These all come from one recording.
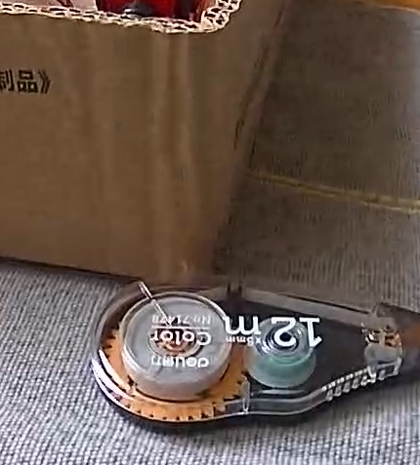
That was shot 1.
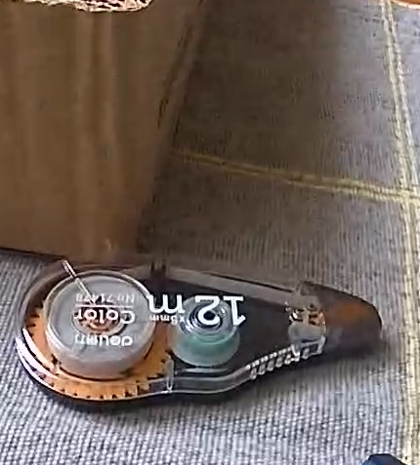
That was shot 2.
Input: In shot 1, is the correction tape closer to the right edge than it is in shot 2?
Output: Yes.
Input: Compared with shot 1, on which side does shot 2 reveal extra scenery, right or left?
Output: Right.
